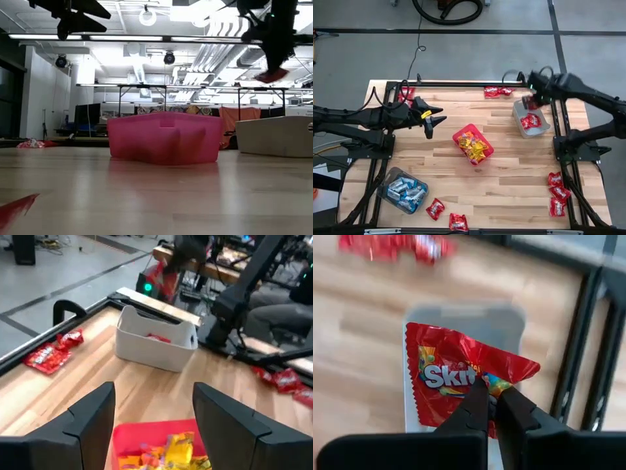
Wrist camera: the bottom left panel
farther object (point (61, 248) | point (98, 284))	Point (61, 248)
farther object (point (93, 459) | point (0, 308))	Point (0, 308)
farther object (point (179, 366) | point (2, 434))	Point (179, 366)
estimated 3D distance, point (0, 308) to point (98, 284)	4 feet
